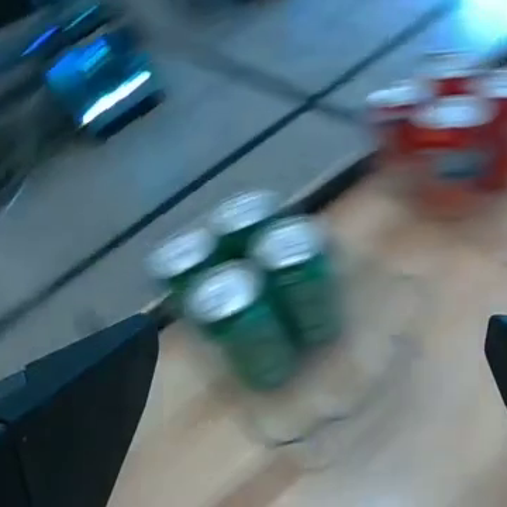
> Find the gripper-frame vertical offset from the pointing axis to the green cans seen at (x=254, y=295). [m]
It's 0.096 meters down in the gripper's frame.
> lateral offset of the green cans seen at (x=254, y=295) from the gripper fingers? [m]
Best guess: 0.032 meters left.
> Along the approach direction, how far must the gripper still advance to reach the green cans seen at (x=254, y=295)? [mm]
I'd say 234 millimeters.
